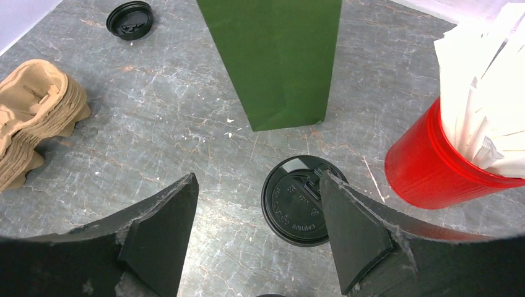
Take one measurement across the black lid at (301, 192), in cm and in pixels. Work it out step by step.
Actual span ≈ 8.5 cm
Opposite edges: (287, 241), (313, 156)
Span in pixels = √((313 − 287)² + (241 − 156)²) = 89 px
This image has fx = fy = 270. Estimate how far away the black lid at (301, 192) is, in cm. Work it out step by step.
Distance from the camera = focal length × actual span / span in pixels = 270 × 8.5 / 89 = 25.8 cm
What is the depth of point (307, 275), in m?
0.34
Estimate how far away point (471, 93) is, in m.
0.19
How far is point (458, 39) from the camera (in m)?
0.19
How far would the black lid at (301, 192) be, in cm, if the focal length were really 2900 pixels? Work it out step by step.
Distance from the camera = focal length × actual span / span in pixels = 2900 × 8.5 / 89 = 277.0 cm
